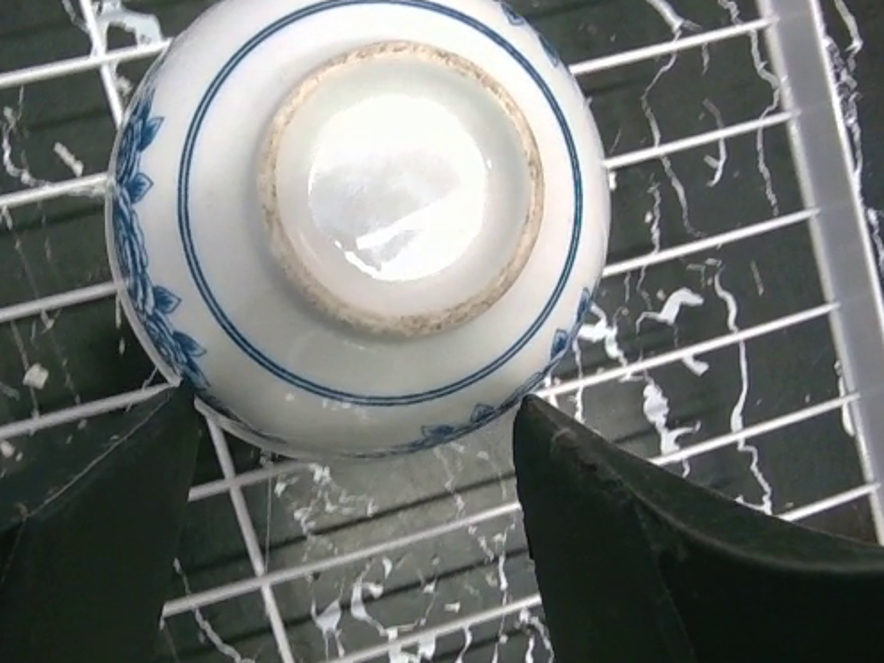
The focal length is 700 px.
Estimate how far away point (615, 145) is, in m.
0.225
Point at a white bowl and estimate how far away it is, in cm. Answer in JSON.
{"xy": [359, 200], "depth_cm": 11.3}
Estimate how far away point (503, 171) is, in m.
0.116
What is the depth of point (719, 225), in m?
0.231
